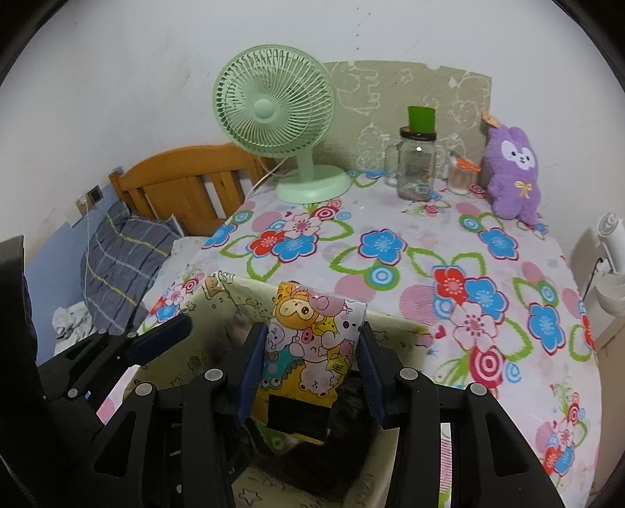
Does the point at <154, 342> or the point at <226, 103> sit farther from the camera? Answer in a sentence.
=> When the point at <154, 342> and the point at <226, 103> are compared by camera distance, the farther is the point at <226, 103>.
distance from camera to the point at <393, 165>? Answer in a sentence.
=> As far as I can tell, the point at <393, 165> is 20.4 inches from the camera.
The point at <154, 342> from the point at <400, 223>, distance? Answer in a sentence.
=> The distance of the point at <154, 342> from the point at <400, 223> is about 15.3 inches.
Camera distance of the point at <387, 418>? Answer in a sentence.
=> In camera coordinates, the point at <387, 418> has a depth of 2.5 inches.
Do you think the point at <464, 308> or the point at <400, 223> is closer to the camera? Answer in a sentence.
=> Of the two, the point at <464, 308> and the point at <400, 223>, the one nearest the camera is the point at <464, 308>.
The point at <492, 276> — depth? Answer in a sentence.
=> In camera coordinates, the point at <492, 276> has a depth of 10.8 inches.
